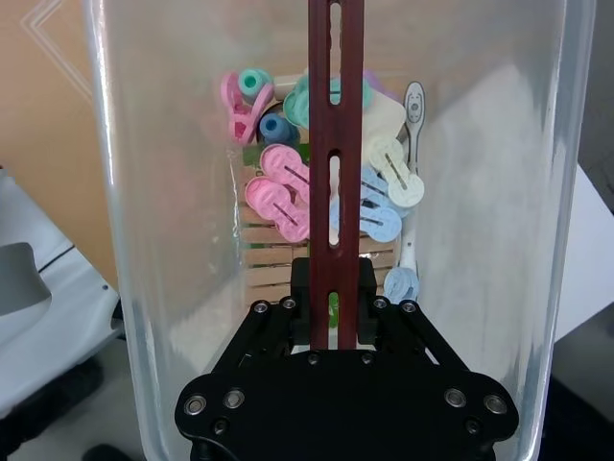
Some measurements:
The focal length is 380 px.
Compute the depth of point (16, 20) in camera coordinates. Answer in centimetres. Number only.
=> 42.3
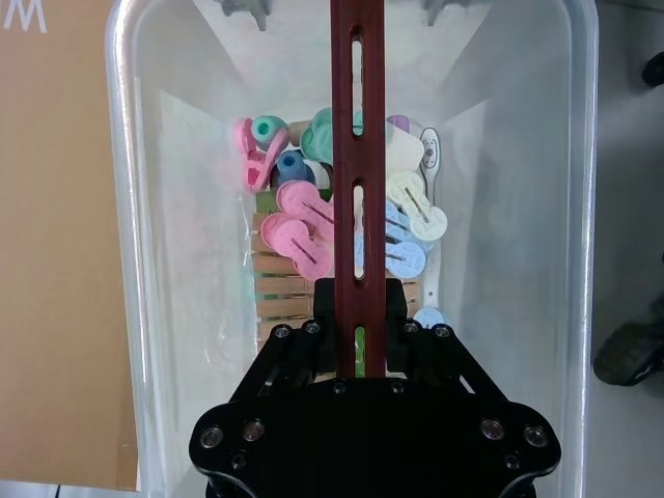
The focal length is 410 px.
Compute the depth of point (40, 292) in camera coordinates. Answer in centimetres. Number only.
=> 43.0
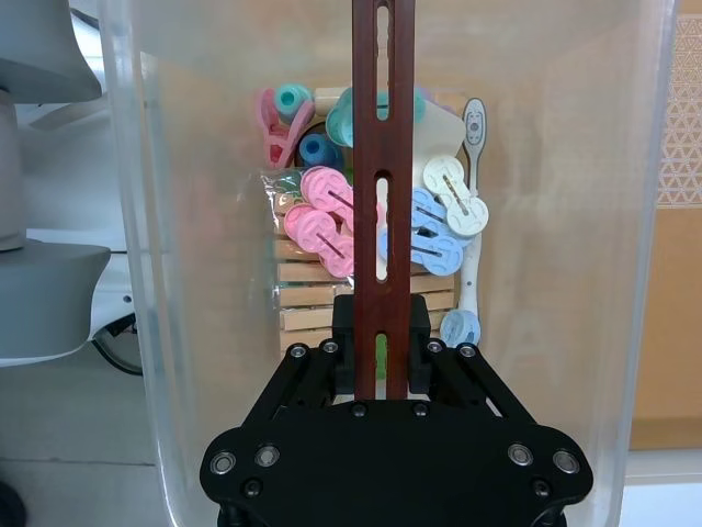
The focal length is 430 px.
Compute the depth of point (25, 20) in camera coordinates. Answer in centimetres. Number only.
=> 27.7
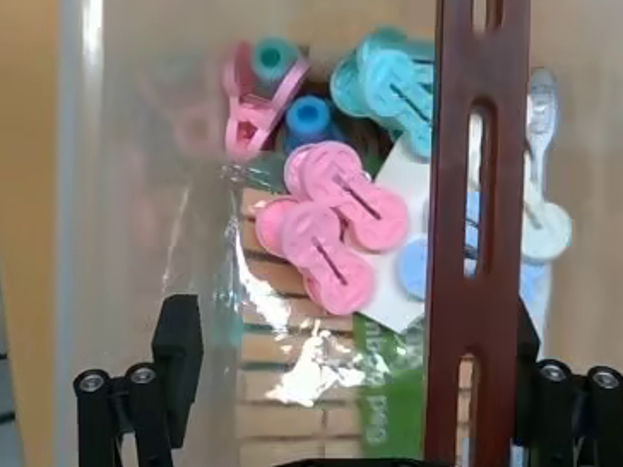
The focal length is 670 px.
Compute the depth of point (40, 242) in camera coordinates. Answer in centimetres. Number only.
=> 32.8
